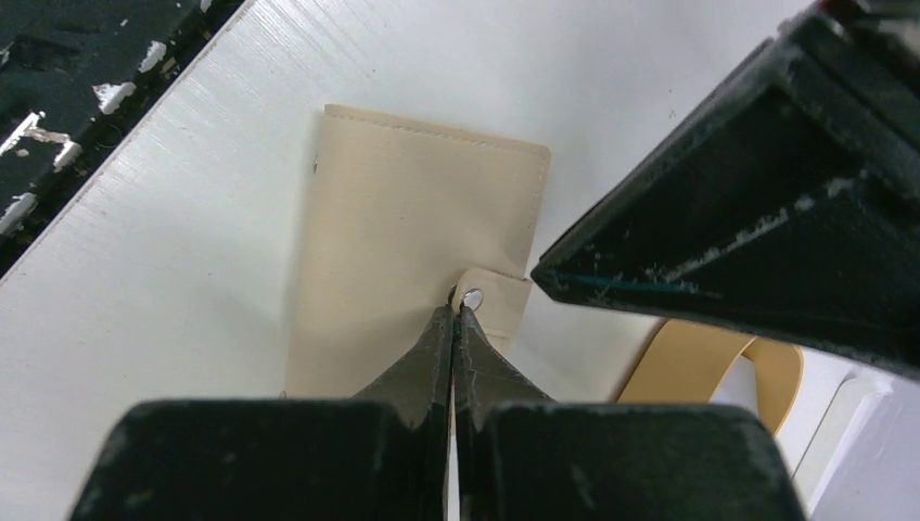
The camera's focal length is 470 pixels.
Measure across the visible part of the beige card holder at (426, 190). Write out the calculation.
Actual size ≈ 7.7 cm
Edges: (304, 249), (528, 284)
Size in the image = √((528 - 304)² + (284 - 249)²) = 227 px
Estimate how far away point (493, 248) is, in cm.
15.7
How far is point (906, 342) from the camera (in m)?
0.09
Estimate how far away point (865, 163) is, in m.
0.07
